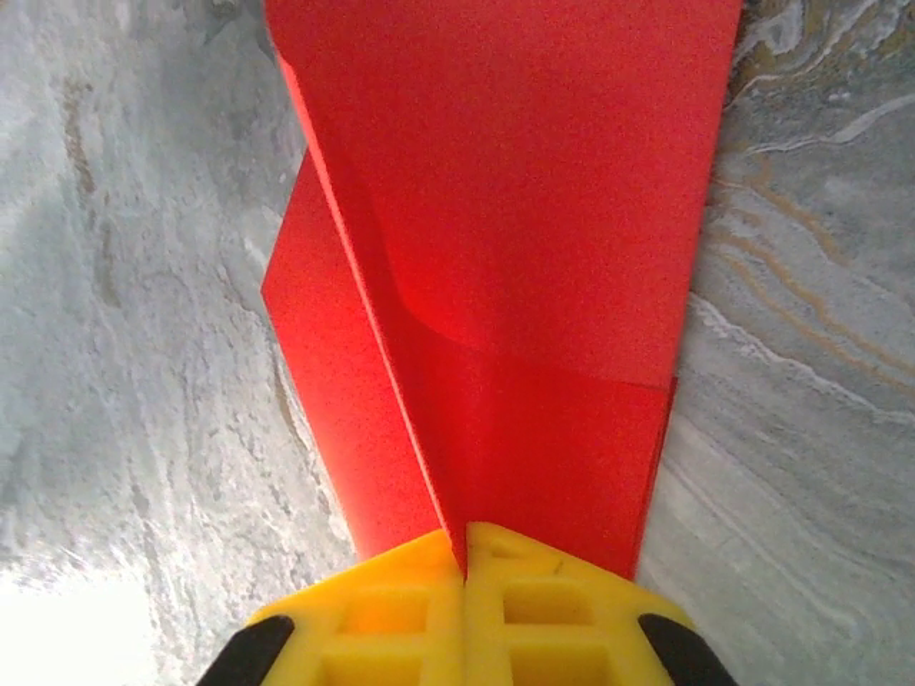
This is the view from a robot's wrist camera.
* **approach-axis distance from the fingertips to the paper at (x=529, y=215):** 1.1 inches
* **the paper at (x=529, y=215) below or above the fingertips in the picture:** above
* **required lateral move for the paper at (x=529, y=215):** right
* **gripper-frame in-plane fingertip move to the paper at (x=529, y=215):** 0.4 inches to the right and 2.0 inches up
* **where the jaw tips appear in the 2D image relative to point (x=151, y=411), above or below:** below
